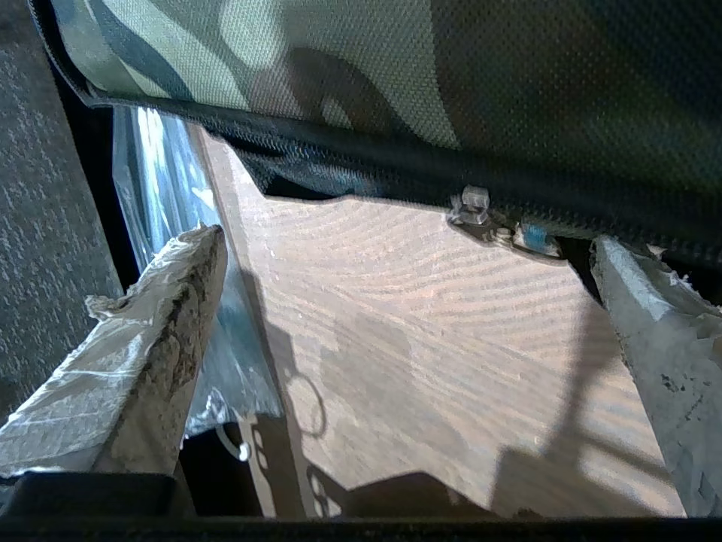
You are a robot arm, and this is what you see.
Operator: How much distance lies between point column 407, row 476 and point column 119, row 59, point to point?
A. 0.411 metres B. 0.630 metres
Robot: A. 0.411 metres
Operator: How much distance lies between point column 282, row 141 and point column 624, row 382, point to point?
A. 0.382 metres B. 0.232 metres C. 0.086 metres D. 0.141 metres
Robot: B. 0.232 metres
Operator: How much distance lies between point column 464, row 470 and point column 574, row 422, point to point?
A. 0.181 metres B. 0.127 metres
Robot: B. 0.127 metres
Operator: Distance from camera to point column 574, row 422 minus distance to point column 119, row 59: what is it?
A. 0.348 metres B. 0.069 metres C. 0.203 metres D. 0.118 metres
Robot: D. 0.118 metres
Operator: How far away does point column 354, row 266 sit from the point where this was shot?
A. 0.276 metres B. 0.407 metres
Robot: B. 0.407 metres
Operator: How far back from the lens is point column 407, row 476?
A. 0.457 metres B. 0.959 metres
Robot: A. 0.457 metres
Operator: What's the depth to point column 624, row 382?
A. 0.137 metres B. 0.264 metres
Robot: B. 0.264 metres
